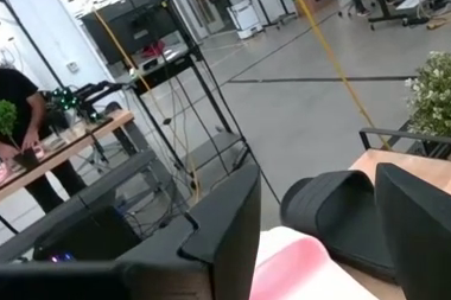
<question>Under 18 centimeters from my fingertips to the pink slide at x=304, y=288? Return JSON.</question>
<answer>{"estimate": false}</answer>
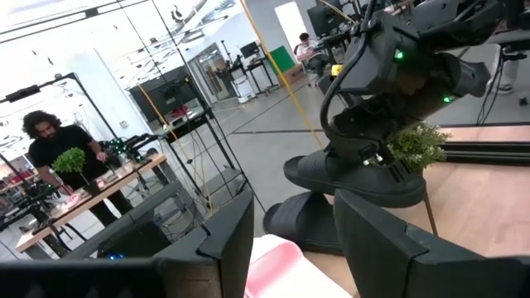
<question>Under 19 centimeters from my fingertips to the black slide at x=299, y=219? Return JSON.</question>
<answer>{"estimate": false}</answer>
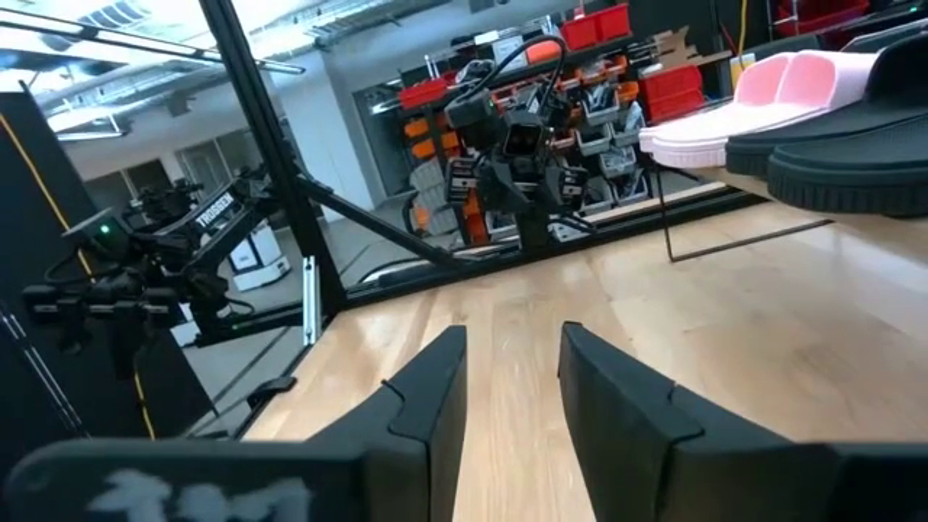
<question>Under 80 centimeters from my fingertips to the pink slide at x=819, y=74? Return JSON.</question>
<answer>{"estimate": true}</answer>
